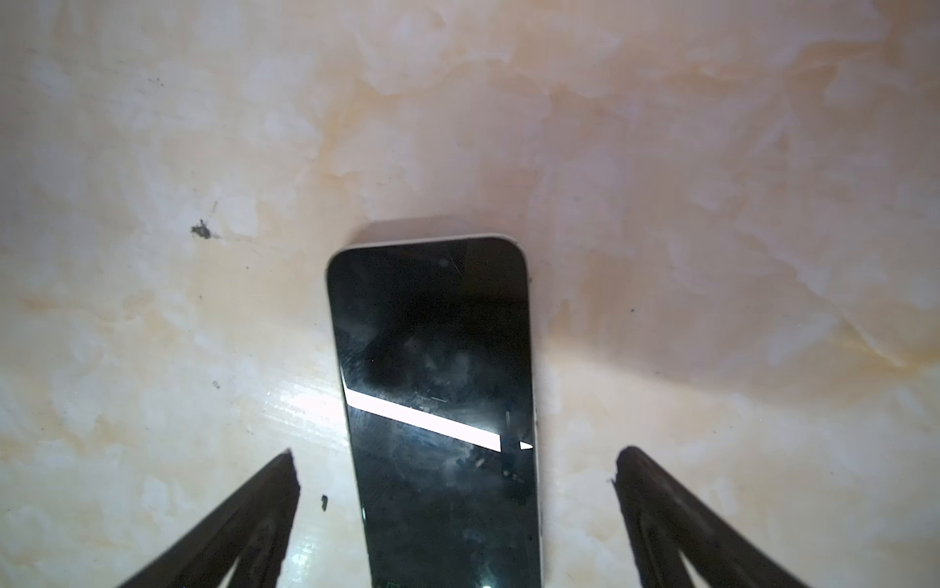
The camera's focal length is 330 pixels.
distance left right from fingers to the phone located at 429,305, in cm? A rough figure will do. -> 1 to the left
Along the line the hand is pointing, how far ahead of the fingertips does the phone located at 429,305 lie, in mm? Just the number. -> 37
